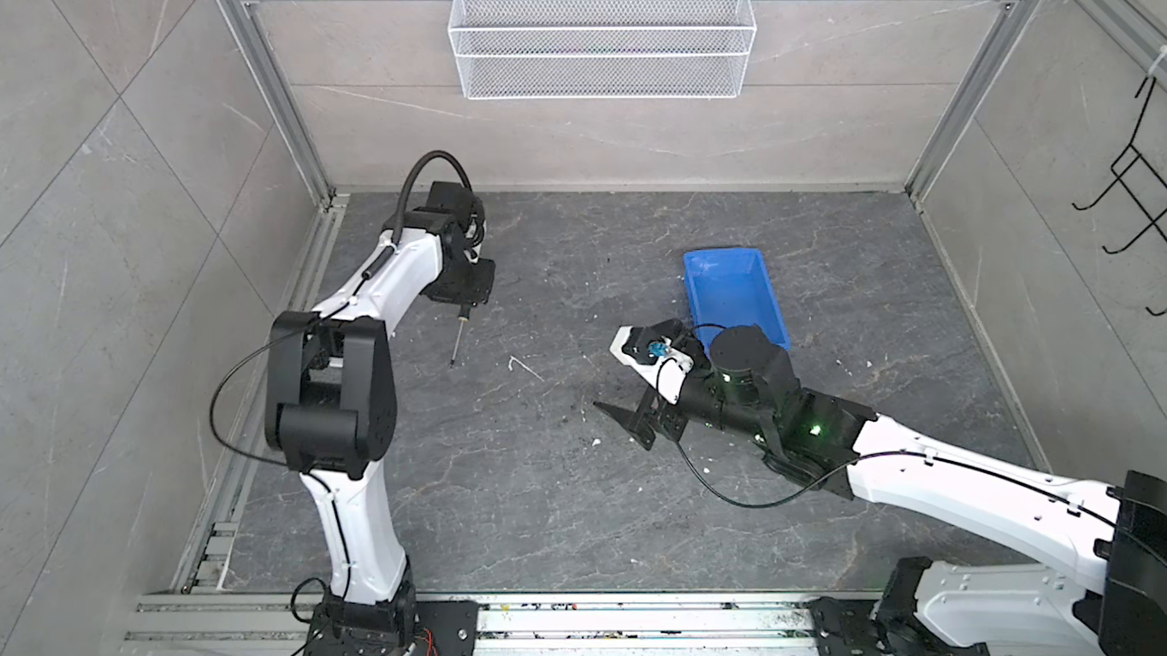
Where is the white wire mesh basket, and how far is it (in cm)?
(643, 50), 90.1 cm
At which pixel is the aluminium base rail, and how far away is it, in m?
(178, 635), 0.765 m
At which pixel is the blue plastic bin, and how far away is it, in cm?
(733, 288), 107.6 cm
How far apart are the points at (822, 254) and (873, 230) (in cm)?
12.4
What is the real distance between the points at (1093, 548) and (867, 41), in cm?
81.9
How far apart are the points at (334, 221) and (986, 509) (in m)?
1.117
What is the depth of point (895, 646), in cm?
66.8
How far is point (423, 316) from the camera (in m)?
1.049
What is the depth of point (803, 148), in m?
1.206
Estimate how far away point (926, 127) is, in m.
1.165
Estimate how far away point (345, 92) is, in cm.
109.7
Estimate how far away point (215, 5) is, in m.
0.929
